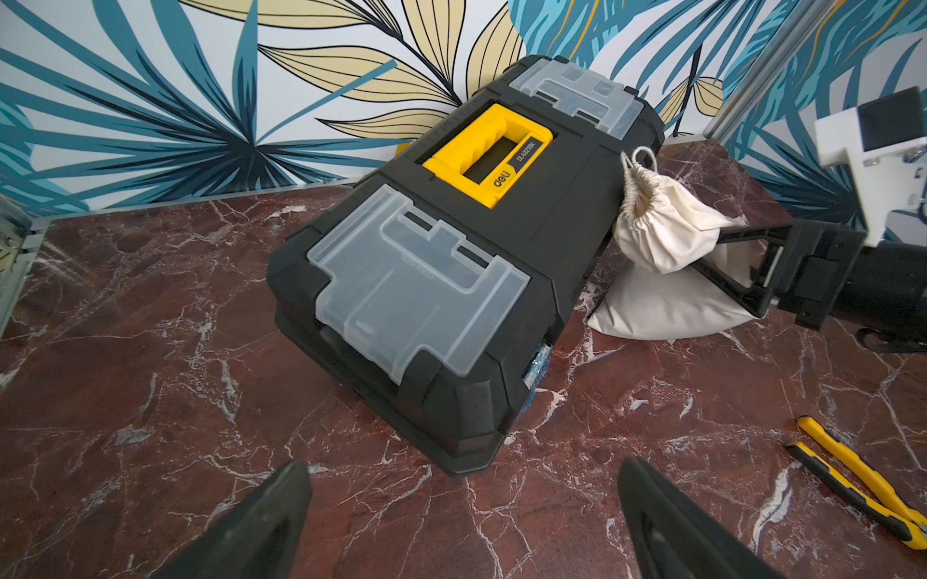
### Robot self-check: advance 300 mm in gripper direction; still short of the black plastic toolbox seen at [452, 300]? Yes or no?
No

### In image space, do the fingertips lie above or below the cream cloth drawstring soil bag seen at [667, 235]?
Below

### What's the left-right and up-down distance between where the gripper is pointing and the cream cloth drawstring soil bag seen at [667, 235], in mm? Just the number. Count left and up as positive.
(-163, 7)

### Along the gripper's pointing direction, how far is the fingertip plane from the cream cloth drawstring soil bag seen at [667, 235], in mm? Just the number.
187

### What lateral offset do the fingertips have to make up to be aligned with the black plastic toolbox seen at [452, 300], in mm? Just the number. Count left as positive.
7

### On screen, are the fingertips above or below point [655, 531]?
Above

